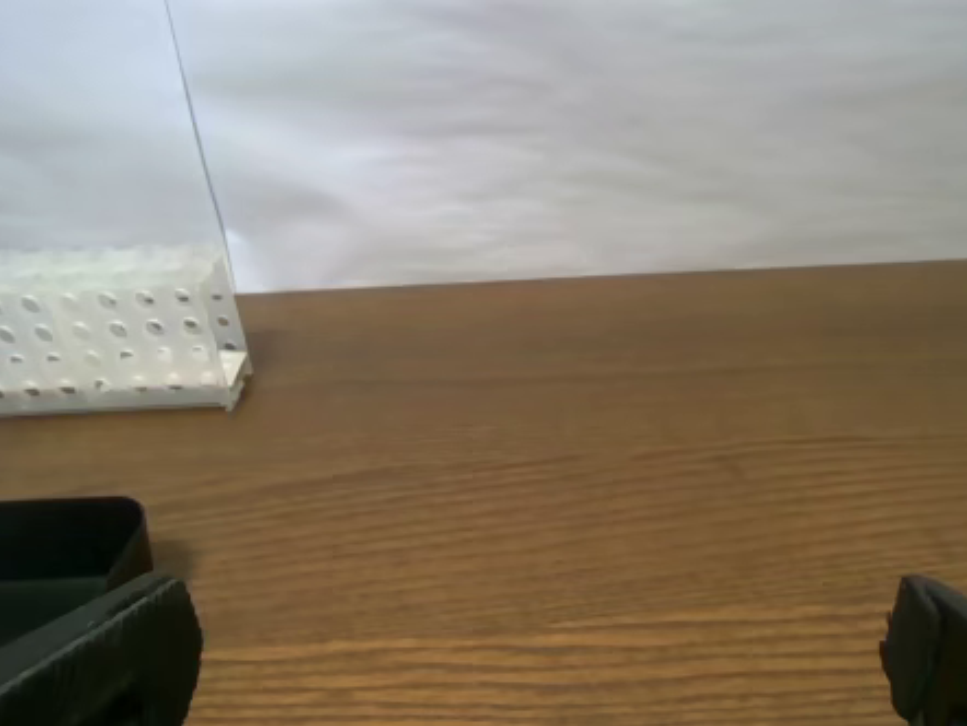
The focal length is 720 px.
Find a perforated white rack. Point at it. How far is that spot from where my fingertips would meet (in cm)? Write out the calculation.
Where the fingertips would meet: pixel (541, 620), depth ≈ 9.9 cm
Perforated white rack: pixel (49, 331), depth ≈ 43.2 cm
Forward = object depth − fingertip depth = 43.2 − 9.9 = 33.3 cm
Right of the fingertips ≈ -29.8 cm
Down from the fingertips ≈ -7.3 cm
Straight-line distance = √(forward² + right² + down²) = √(33.3² + (-29.8)² + (-7.3)²) = 45.3 cm
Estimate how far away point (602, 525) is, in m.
0.368
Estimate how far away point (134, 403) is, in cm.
46.2
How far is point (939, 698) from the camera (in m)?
0.086
